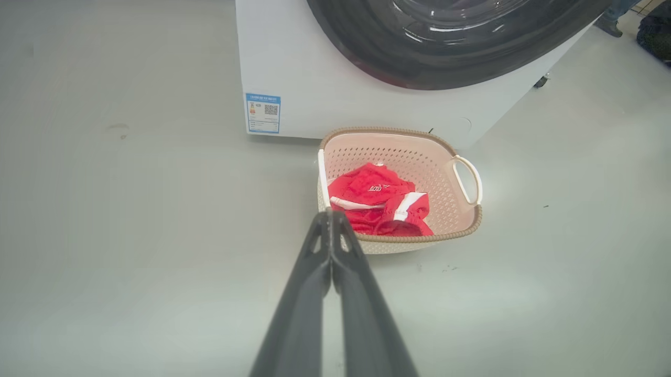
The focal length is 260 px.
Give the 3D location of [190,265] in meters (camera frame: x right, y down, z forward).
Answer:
(-0.262, 0.113, 0.451)

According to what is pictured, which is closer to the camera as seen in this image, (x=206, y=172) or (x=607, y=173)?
(x=206, y=172)

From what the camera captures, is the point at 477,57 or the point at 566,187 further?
the point at 566,187

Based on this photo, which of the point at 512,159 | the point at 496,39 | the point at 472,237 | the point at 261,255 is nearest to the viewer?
the point at 496,39

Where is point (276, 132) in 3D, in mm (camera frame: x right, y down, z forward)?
(-140, -157, 583)

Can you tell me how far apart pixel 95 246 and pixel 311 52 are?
500 mm

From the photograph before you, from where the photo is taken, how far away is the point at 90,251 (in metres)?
0.422

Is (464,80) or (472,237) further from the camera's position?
(472,237)

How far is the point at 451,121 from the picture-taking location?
60.4 centimetres

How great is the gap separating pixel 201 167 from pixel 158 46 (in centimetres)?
44.6

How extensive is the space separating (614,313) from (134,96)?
4.250 ft

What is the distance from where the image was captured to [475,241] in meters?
0.610

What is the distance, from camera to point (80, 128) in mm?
525

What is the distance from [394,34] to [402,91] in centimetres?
14.4

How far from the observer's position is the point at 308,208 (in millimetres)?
555

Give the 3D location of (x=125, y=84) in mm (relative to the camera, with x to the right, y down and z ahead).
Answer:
(-522, -290, 605)

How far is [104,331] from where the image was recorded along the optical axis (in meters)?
0.376

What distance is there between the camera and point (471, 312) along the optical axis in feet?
1.715

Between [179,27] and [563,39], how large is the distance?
951 millimetres

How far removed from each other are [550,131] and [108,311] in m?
1.336

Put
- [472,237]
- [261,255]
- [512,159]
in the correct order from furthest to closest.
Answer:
[512,159] > [472,237] > [261,255]

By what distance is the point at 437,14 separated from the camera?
14.87 inches

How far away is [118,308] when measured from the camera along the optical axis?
0.395 m
